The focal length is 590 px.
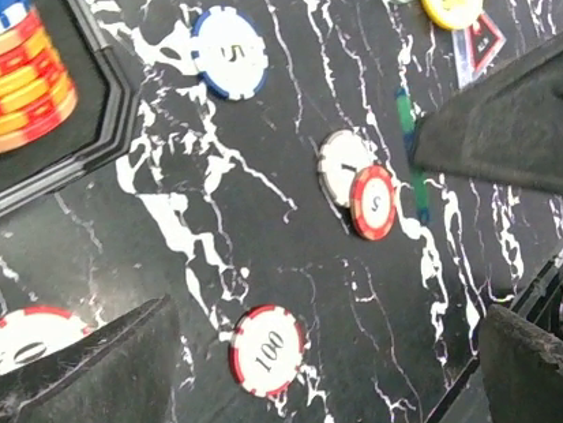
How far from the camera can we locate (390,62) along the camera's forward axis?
0.345 m

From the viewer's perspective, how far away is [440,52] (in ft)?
1.261

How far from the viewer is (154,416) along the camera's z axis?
0.133 m

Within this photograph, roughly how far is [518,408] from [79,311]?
0.152 m

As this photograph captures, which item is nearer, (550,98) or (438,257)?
(550,98)

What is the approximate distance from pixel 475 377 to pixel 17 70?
34.1 cm

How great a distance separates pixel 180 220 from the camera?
0.239 metres

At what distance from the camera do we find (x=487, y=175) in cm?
13.6

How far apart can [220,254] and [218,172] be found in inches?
1.36

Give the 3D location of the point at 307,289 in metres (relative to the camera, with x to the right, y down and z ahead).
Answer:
(0.013, 0.038, 0.283)

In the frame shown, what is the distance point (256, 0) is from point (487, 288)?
0.250 meters

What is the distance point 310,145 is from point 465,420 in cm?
21.5

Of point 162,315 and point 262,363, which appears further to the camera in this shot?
point 262,363

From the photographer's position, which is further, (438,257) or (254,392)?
(438,257)

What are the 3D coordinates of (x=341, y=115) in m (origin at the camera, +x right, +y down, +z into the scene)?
(0.032, -0.050, 0.312)

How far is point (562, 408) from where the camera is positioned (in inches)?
3.53

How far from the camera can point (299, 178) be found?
28.6 cm

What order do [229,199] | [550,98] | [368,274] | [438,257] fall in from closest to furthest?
[550,98] < [229,199] < [368,274] < [438,257]

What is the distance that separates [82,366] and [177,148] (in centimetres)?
15.0

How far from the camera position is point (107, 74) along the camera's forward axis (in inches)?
6.58

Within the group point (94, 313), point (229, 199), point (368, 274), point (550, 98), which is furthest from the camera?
point (368, 274)

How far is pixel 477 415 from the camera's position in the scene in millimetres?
382

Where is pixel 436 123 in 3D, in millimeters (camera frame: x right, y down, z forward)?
(37, -21, 138)
